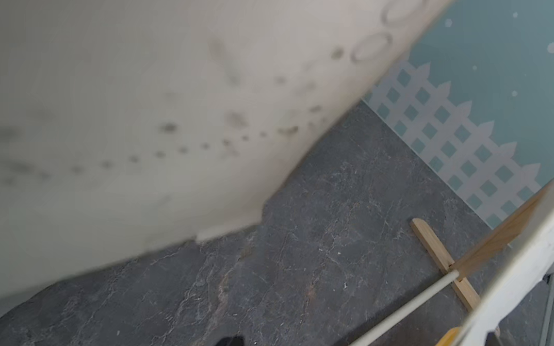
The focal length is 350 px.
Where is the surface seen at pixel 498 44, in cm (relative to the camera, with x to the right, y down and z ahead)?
(42.1, -23.3, 57.9)

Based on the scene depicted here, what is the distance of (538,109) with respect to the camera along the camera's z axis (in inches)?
22.10

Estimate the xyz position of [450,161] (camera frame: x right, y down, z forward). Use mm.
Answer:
(402, -26, 734)

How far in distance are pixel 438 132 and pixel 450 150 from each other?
47 millimetres

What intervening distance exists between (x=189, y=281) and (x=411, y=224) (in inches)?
14.73

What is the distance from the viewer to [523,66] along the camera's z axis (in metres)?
0.558

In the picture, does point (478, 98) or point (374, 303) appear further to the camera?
point (478, 98)

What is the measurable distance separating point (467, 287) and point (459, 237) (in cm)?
11.8

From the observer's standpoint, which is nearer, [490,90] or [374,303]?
[374,303]

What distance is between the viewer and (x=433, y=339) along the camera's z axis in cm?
47.3

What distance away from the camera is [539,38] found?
0.524 m

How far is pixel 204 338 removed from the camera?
0.404 meters

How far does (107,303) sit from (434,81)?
66.6cm

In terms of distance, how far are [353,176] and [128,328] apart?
0.396 metres

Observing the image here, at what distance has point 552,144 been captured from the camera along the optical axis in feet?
1.844

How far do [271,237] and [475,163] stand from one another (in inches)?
19.28

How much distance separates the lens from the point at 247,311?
43.4 centimetres

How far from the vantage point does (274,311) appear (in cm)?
44.2

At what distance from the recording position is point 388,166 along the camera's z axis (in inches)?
26.88

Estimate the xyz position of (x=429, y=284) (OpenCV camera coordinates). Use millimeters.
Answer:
(250, 172, 530)
